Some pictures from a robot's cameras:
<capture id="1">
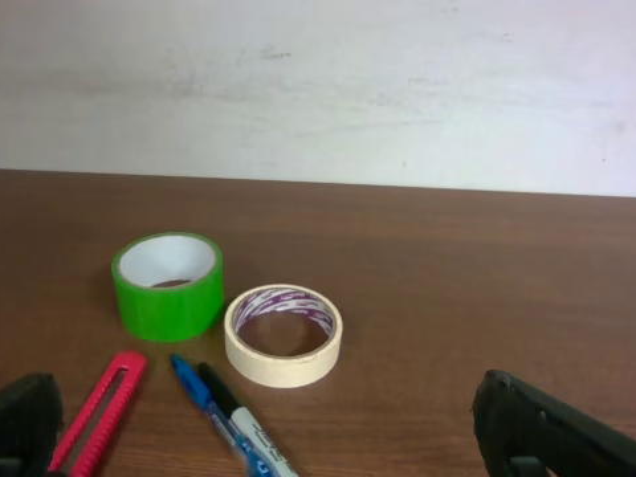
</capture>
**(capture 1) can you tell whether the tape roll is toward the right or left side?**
Left.

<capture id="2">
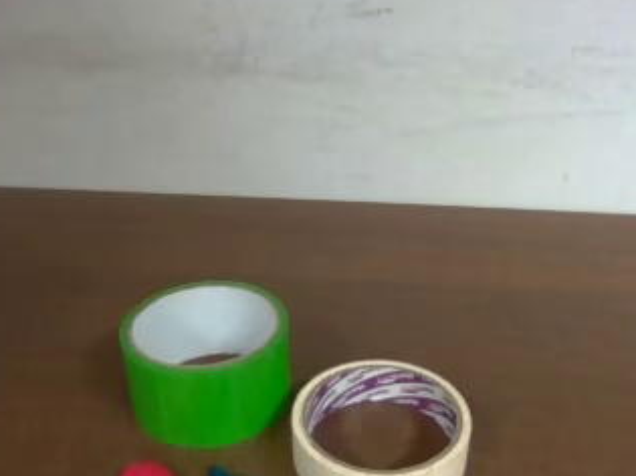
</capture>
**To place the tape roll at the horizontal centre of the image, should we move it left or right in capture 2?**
Right.

